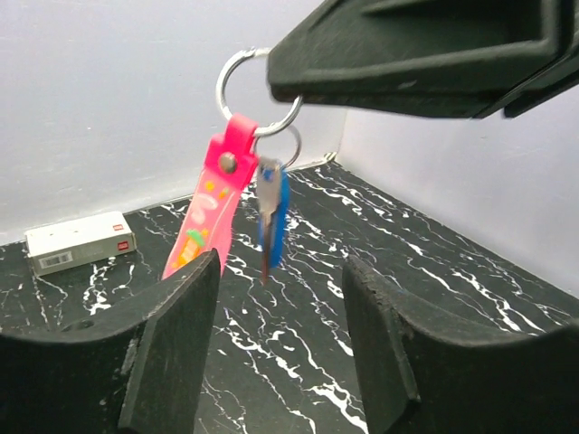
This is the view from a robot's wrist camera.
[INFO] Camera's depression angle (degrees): 32
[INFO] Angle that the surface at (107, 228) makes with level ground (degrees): 5
